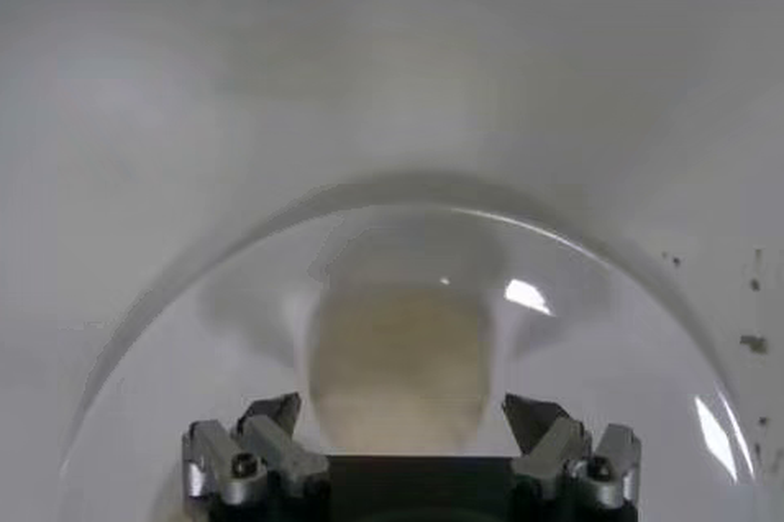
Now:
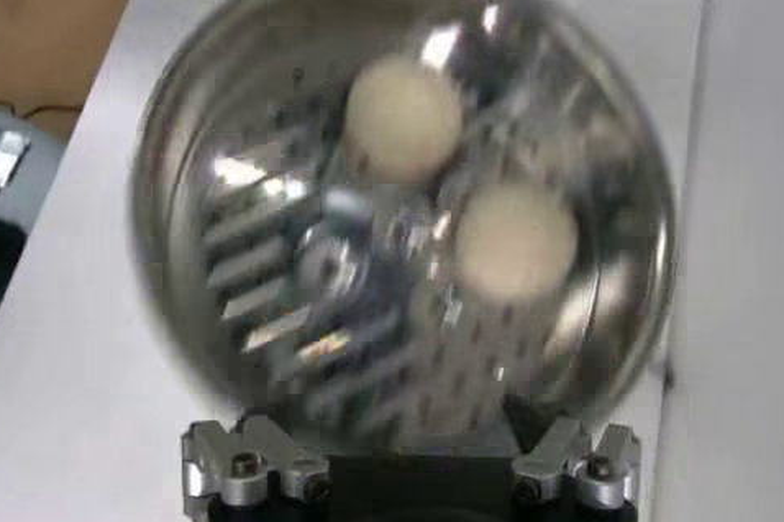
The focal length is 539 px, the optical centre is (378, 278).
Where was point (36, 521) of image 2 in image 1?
[36, 177]
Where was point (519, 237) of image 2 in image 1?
out of view
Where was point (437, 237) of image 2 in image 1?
out of view
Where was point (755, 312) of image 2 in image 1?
out of view
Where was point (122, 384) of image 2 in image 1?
out of view
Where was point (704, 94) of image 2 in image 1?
out of view
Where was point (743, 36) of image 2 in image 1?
out of view
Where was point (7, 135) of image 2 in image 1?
out of view
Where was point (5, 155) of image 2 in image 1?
out of view
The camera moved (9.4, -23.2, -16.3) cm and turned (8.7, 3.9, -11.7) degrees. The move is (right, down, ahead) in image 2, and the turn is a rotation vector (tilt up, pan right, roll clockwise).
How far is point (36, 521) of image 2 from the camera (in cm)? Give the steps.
Same point in image 1: (36, 177)
Lens distortion: small
With the camera's turn undone = (36, 177) rotated by (-8.7, -3.9, 11.7) degrees = (13, 185)
Parallax in y = 185 − 521 = -336 px
Pixels from centre = 185 − 278 = -93 px
Depth = (focal length × move down − pixels from centre × move ahead) / parallax = (539 × (-23.2) − (-93) × (-16.3)) / (-336) = (-12504.8 − 1515.9) / (-336) = -14020.7 / (-336) = 41.7 cm
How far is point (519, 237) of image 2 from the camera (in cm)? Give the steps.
Same point in image 1: out of view, so can't triangulate
Depth by eye ≈ 31.9 cm
